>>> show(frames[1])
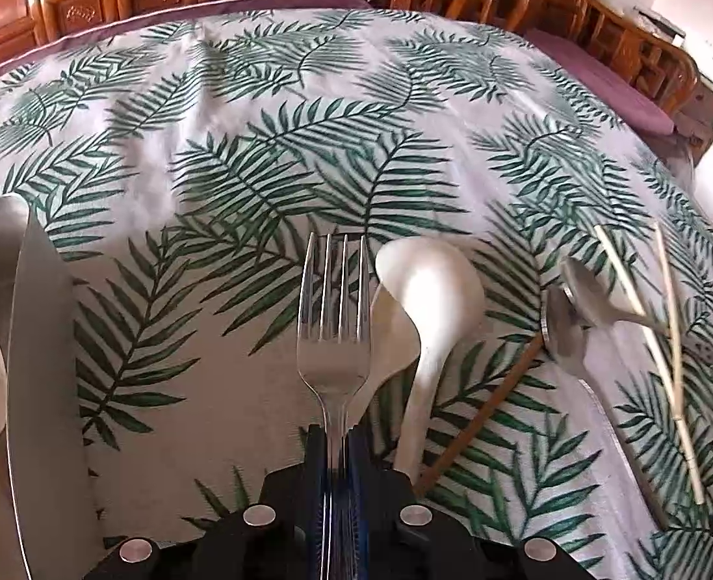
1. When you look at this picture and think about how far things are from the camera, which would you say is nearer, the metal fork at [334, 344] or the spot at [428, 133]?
The metal fork at [334, 344].
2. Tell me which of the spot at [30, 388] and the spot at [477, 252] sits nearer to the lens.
The spot at [30, 388].
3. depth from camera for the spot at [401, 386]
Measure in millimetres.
158 mm.
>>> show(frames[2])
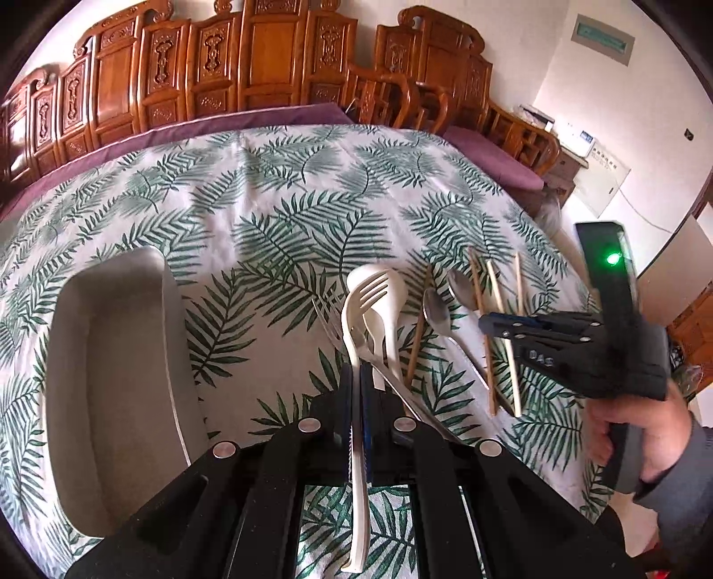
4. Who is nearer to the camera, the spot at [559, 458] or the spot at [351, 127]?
The spot at [559, 458].
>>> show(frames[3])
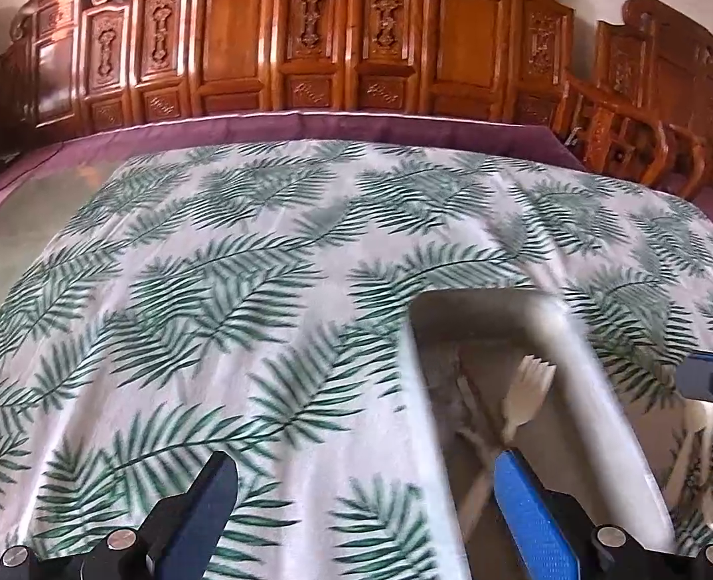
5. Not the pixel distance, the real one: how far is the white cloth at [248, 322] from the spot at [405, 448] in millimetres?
157 mm.
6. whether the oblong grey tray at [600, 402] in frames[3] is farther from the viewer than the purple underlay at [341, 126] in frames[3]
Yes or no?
No.
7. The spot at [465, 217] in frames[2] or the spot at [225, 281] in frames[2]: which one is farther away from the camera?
The spot at [465, 217] in frames[2].
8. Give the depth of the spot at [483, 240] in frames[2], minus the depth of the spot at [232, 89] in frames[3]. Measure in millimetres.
-779 mm.
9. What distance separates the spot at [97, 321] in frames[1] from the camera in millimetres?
155 mm.
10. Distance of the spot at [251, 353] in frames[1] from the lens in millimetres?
158 mm.
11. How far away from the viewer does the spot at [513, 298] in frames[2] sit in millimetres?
288 mm.
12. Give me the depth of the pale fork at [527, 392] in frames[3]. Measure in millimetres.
255 mm.
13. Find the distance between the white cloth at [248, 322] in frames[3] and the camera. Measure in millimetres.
314 mm.
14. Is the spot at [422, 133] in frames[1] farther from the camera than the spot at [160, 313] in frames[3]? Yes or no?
No.
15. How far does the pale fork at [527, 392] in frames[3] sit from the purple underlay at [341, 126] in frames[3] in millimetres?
917 mm.
